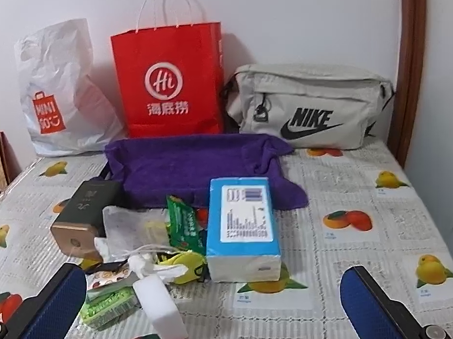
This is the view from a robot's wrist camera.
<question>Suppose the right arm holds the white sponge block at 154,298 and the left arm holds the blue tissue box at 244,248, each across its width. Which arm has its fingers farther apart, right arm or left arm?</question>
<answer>Left arm</answer>
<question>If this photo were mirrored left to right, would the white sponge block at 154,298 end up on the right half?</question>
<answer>Yes</answer>
